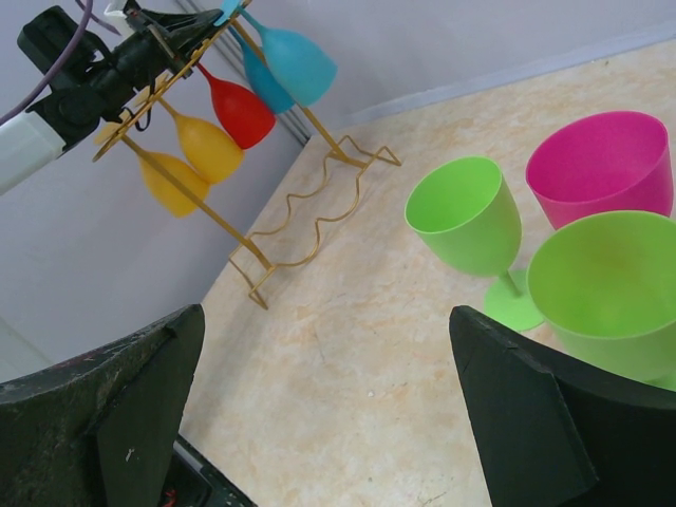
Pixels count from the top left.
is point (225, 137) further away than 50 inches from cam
No
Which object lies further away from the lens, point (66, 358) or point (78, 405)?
Point (66, 358)
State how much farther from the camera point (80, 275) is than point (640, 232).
20.9 inches
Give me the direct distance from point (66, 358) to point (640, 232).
34.4 inches
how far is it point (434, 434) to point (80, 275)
27.3 inches
